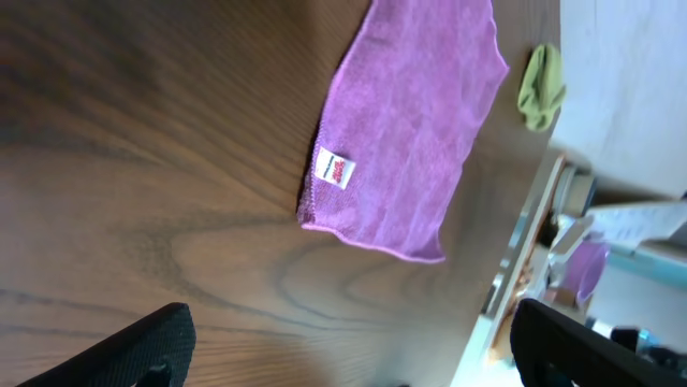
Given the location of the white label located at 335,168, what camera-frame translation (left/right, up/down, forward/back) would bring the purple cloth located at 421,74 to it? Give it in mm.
Left: 77 mm, down: 91 mm, back: 63 mm.

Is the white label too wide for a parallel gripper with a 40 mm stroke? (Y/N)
N.

